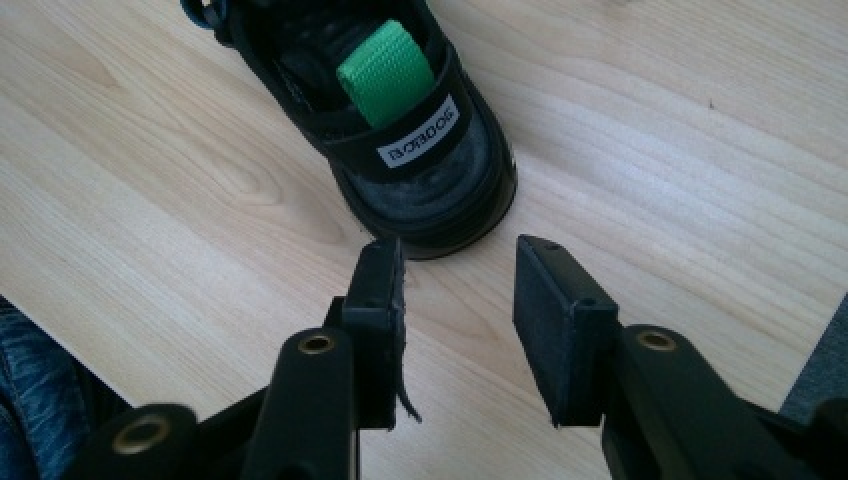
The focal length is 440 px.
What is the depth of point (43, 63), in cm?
24.0
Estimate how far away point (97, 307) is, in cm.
21.2
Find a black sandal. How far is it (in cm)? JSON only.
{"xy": [355, 61], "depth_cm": 10.0}
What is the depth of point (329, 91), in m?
0.185
